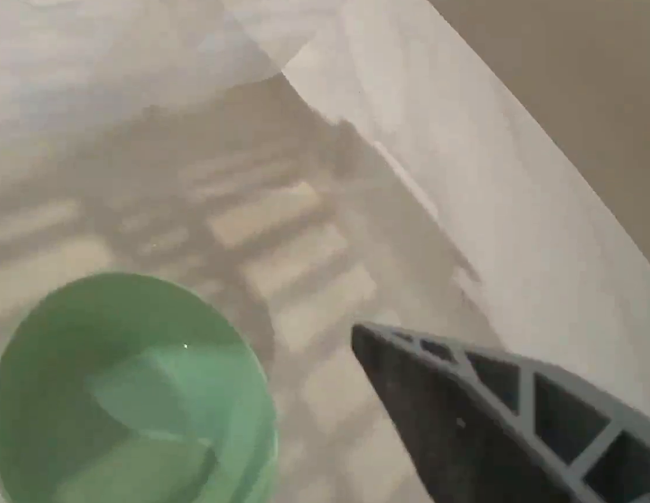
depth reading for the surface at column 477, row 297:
47.8 centimetres
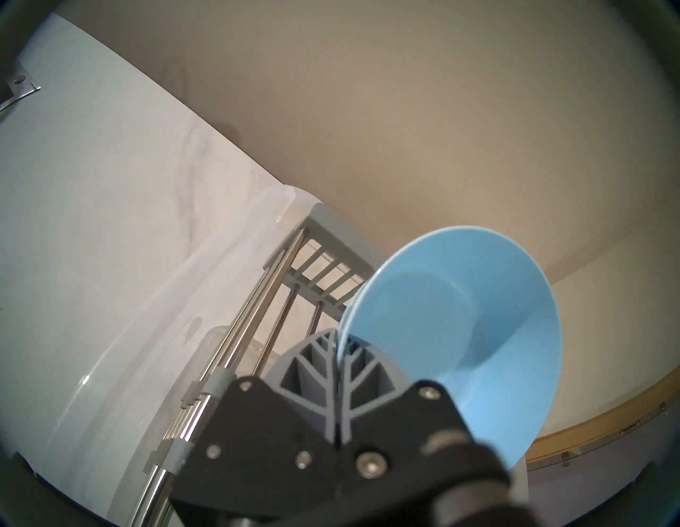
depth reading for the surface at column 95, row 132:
36.2 centimetres
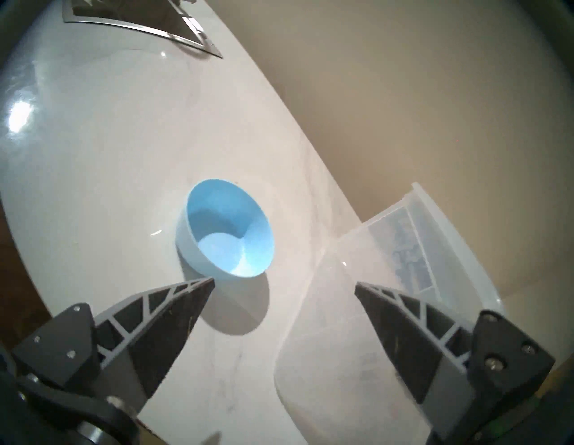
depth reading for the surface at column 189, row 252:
20.3 centimetres
